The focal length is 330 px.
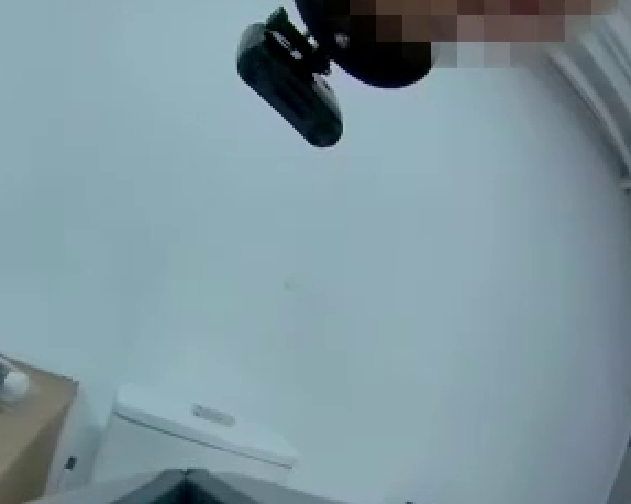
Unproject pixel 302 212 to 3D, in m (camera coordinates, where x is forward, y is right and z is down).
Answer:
(0.876, -0.031, -0.101)

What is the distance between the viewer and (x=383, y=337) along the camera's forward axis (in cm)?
93.1

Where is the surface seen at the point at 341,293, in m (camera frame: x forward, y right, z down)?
(0.890, 0.070, 0.106)

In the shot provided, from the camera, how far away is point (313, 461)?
785 millimetres

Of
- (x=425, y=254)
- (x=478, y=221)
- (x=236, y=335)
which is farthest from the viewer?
(x=478, y=221)

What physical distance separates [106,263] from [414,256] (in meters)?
0.83

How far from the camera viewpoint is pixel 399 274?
0.99 m

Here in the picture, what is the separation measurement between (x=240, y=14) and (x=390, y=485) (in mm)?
1453

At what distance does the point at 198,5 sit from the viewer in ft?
2.85

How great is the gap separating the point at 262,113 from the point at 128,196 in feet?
1.38

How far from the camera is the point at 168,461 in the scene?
443 mm

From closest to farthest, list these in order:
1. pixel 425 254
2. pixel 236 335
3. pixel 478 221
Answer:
pixel 236 335 → pixel 425 254 → pixel 478 221

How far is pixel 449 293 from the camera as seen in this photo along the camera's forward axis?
107.2 cm

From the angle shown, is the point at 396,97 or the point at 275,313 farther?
the point at 396,97

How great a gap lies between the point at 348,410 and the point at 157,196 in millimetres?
729

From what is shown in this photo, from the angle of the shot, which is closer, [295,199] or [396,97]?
[295,199]

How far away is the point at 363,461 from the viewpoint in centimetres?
85.5

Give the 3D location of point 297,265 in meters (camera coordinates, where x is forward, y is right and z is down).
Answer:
(0.845, -0.042, 0.032)

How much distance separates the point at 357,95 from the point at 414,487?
118.8 cm

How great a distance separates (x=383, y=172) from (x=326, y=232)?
0.28 metres

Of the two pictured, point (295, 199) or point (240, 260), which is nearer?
point (240, 260)

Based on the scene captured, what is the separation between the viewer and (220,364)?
0.71 meters

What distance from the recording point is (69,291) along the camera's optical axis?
0.58 meters
